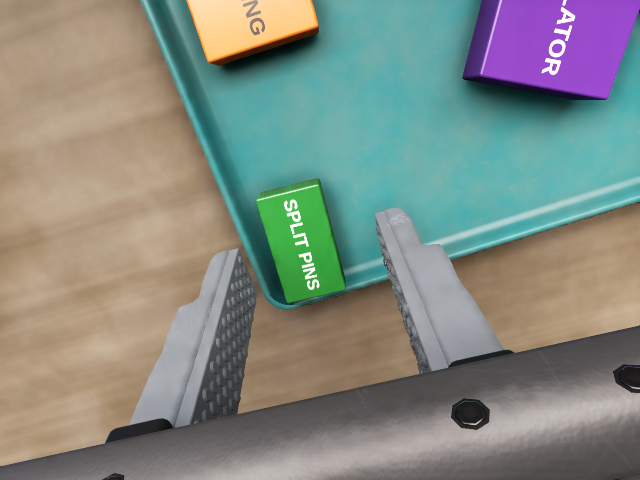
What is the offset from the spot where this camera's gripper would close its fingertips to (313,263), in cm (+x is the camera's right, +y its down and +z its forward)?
(0.0, 0.4, 1.9)

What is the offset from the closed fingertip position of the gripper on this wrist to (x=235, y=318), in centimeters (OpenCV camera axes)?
(-2.2, 1.8, -2.7)

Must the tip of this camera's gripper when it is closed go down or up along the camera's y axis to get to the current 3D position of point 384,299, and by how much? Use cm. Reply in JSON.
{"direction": "down", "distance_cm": 2.2}

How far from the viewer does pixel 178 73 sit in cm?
15.5

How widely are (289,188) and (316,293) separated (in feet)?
0.143

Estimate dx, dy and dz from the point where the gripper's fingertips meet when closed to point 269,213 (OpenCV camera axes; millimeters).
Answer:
(-17, -15, 13)

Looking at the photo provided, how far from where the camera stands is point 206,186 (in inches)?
7.13

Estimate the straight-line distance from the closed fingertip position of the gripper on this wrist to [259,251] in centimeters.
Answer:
3.8

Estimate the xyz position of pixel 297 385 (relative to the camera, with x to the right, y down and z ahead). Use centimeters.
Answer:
(-1.1, 7.0, 21.1)

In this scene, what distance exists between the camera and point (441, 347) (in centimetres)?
8.4

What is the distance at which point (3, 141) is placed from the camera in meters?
0.176

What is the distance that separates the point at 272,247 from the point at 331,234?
24mm

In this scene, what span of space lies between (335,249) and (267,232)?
27 mm

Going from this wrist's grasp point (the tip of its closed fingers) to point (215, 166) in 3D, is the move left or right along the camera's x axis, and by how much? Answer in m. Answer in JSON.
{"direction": "left", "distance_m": 0.037}

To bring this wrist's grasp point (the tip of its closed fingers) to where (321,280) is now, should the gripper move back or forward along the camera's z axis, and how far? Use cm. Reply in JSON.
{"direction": "forward", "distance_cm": 2.2}

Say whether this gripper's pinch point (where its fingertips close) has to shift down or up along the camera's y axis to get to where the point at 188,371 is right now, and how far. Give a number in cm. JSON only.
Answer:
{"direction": "down", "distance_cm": 2.4}

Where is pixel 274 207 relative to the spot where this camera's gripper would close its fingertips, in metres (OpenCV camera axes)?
(-0.015, -0.017, 0.013)

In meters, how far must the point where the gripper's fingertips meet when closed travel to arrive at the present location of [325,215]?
0.020

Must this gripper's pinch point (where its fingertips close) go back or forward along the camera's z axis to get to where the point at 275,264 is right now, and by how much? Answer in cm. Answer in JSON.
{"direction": "forward", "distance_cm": 2.0}

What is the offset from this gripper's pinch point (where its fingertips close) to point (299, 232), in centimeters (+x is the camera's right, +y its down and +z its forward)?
(-0.6, -0.8, 1.6)
